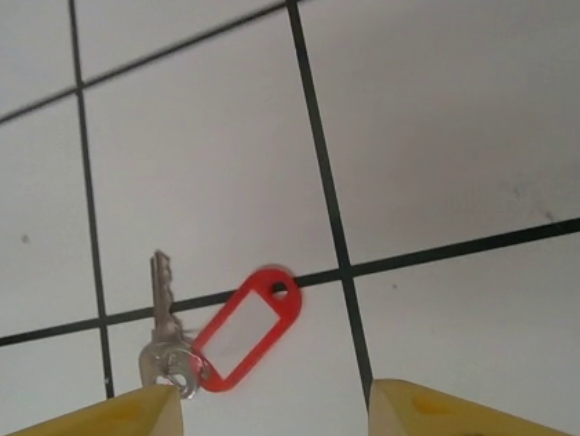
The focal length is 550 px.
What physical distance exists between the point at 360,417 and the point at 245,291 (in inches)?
2.16

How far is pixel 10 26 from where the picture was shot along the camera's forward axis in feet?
0.821

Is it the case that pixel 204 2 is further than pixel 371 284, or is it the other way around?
pixel 204 2

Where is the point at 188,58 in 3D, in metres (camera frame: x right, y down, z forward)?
(-0.040, -0.063, 0.211)

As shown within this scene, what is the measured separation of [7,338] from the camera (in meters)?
0.228

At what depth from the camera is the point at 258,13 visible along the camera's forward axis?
203 mm

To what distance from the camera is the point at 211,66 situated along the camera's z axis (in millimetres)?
207

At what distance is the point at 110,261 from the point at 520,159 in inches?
5.95

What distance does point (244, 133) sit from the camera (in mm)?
198

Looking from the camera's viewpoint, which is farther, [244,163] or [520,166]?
[244,163]

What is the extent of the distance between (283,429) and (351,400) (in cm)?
2.6

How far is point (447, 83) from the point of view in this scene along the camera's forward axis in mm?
174

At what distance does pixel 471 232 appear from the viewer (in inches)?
6.54

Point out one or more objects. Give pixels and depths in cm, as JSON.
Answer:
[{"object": "red tag", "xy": [247, 329], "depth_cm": 18.8}]

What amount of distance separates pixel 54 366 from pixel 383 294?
0.137 meters

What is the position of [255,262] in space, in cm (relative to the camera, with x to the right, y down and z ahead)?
(-1.2, 1.6, 19.0)

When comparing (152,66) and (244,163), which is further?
(152,66)

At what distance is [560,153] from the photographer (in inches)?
6.30
